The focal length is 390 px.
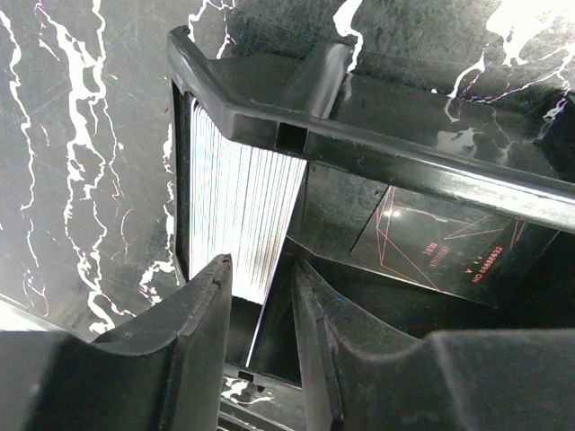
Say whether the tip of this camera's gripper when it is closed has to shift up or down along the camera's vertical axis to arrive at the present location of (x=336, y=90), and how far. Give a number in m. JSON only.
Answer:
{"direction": "up", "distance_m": 0.059}

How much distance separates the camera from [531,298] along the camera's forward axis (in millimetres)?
173

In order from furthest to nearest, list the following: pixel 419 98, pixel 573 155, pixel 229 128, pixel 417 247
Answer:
pixel 417 247
pixel 419 98
pixel 573 155
pixel 229 128

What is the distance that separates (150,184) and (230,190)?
4.01 inches

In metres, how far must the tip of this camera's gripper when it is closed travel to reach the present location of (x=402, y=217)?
0.079

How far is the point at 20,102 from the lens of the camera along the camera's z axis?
20.2cm

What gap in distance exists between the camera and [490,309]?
0.670 feet

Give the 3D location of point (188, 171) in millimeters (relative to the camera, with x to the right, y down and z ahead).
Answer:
(-35, -16, 135)

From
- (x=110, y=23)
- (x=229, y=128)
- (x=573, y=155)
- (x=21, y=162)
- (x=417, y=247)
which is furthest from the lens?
(x=21, y=162)

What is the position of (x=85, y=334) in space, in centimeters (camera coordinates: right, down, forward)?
(-18.4, 10.8, 34.0)

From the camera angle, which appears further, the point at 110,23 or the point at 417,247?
the point at 417,247

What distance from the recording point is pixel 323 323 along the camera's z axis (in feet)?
0.276

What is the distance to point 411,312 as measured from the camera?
7.71 inches

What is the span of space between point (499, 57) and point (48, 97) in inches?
8.16

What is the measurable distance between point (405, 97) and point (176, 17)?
98 millimetres

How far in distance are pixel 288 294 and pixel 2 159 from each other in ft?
0.660

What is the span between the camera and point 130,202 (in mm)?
227

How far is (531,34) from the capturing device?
0.135 m

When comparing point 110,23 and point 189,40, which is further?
point 110,23

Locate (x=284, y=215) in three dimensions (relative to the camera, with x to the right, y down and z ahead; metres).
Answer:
(-0.001, 0.000, 0.130)

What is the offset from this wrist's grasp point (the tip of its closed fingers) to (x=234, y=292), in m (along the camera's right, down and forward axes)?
(-0.012, 0.013, 0.012)

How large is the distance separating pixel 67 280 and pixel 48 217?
6.6 cm

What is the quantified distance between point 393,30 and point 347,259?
114mm

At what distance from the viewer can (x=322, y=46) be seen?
0.145 m

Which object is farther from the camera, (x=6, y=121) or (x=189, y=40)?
(x=6, y=121)

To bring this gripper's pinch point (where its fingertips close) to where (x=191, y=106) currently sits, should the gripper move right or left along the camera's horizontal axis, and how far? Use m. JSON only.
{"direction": "left", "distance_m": 0.019}

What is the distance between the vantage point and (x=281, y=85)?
0.115 metres
